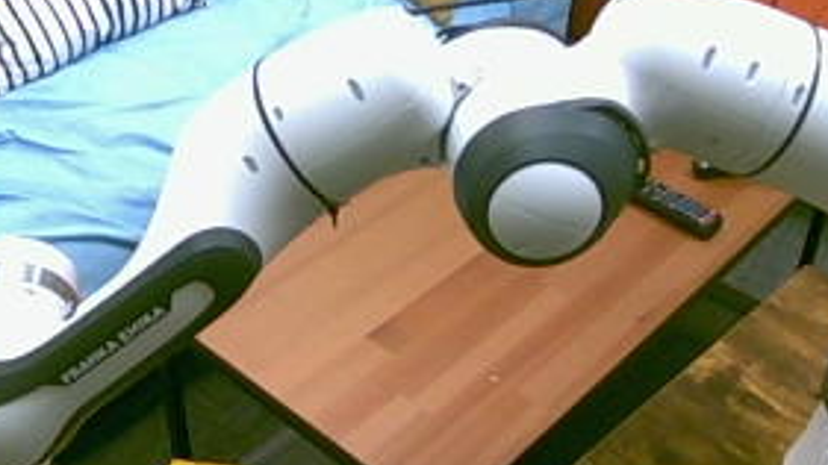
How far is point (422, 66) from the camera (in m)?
0.726
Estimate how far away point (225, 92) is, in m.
0.768
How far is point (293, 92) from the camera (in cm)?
73.3
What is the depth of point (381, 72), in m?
0.721
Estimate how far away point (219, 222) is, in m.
0.733
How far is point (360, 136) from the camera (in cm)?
72.9
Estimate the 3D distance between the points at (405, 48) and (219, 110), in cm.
13.0
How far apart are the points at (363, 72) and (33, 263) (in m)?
0.289
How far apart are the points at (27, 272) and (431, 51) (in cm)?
32.8
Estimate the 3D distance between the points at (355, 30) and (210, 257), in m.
0.169
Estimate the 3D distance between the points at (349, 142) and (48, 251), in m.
0.262
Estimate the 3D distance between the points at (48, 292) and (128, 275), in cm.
11.0
